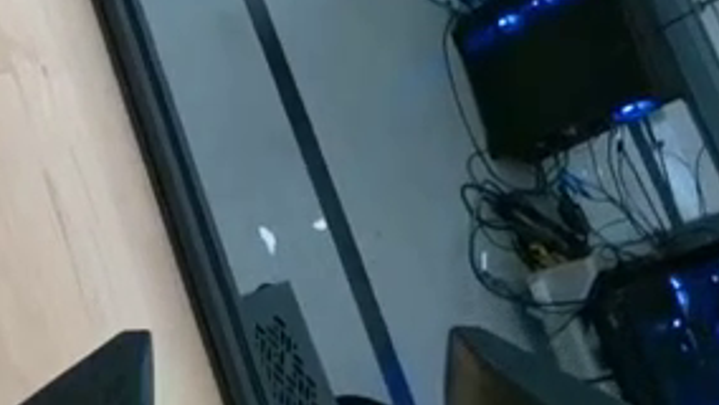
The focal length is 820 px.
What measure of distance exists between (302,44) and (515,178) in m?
0.842

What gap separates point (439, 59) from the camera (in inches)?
98.07

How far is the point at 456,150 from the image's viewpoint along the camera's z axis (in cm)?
236.6

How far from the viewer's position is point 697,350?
208.0 centimetres

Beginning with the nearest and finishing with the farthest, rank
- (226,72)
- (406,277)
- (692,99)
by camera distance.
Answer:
(226,72) < (406,277) < (692,99)

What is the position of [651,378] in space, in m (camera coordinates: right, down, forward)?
(0.699, 0.432, 2.139)

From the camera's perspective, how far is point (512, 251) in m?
2.381

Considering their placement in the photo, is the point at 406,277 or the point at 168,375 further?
the point at 406,277

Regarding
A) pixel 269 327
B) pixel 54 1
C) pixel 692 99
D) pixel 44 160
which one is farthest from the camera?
pixel 692 99

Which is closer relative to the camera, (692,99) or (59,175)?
(59,175)

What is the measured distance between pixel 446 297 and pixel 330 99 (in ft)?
1.852

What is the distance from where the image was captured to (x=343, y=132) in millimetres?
2025

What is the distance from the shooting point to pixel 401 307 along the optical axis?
1.938 m

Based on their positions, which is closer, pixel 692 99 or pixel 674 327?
pixel 674 327

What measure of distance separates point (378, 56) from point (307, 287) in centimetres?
79.9

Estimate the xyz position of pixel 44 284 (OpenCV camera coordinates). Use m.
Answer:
(-0.152, 0.040, 0.377)

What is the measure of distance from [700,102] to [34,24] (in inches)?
88.20

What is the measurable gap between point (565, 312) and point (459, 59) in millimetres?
841

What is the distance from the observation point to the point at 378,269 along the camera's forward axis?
1.928 m

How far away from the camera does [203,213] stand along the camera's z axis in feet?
1.465

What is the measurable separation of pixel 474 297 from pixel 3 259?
1873mm

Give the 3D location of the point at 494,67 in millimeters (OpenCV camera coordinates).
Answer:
(388, -402, 2559)

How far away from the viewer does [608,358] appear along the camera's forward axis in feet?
7.211
